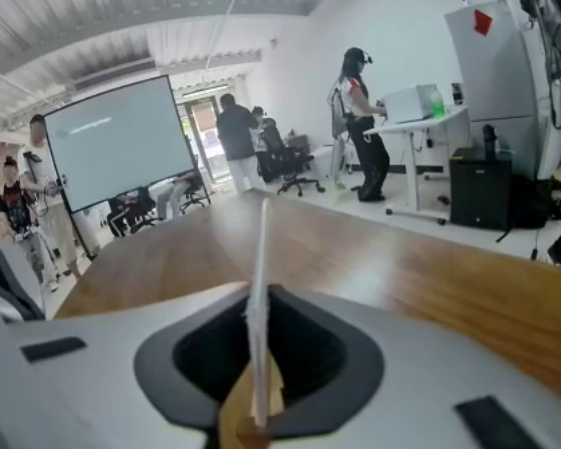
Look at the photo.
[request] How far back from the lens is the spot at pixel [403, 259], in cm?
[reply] About 24.6 cm from the camera.
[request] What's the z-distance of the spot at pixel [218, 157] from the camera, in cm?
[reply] Close to 453.2 cm.
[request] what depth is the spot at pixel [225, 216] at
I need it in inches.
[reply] About 22.9 in from the camera.
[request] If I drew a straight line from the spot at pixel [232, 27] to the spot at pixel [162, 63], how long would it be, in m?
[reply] About 1.565 m.
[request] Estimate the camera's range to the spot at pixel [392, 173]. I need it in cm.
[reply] Roughly 249.5 cm from the viewpoint.
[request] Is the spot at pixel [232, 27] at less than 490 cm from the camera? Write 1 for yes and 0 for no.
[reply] 1
